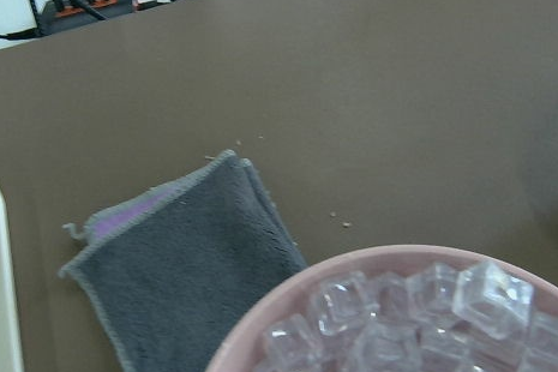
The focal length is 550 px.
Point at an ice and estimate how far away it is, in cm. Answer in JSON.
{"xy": [492, 299], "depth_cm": 24.7}
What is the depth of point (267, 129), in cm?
39.2
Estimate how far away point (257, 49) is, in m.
0.415
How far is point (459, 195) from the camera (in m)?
0.357
